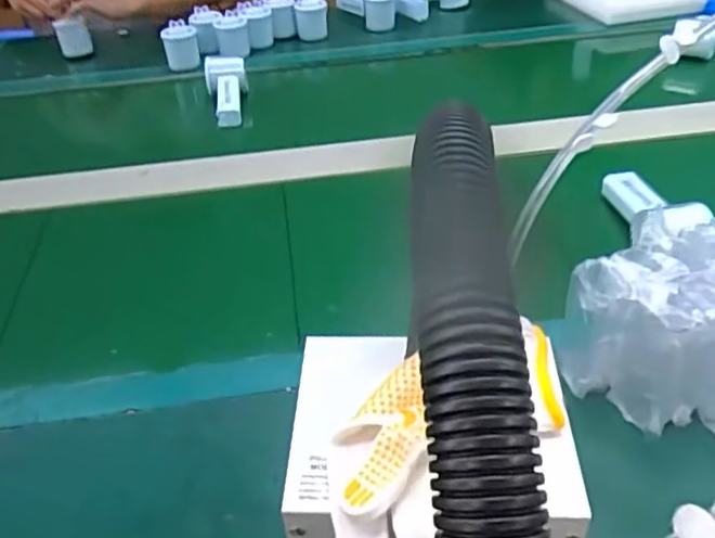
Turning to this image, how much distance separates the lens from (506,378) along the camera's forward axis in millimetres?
171

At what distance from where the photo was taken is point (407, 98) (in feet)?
5.05

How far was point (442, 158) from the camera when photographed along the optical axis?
20.8 centimetres

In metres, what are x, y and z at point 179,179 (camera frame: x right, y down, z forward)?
(-0.245, -0.123, 0.929)

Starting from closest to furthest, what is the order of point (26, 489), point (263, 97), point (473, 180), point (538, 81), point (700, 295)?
1. point (473, 180)
2. point (700, 295)
3. point (26, 489)
4. point (263, 97)
5. point (538, 81)

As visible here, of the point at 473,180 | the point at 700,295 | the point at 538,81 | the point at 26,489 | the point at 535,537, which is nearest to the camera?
the point at 535,537

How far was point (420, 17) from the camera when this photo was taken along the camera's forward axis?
1297mm

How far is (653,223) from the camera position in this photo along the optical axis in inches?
20.62

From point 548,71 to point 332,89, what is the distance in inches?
22.67

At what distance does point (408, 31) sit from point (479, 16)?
16.1 centimetres

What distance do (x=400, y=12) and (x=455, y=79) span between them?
1.061ft

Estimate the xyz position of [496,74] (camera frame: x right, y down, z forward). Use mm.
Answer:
(332, -463, 1612)

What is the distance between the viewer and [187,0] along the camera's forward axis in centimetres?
148.8

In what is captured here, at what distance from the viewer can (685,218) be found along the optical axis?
0.65 metres

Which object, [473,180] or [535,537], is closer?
[535,537]

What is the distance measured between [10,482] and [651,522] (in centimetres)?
48.7

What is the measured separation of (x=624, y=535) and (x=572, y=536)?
0.11 meters

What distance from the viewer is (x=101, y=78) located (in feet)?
4.60

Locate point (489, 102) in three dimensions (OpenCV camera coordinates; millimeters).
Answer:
(316, -399, 1624)

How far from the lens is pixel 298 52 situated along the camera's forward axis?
1.30 metres

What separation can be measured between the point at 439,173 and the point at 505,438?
0.266 feet

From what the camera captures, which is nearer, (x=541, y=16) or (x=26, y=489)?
(x=26, y=489)

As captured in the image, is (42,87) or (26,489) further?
(42,87)
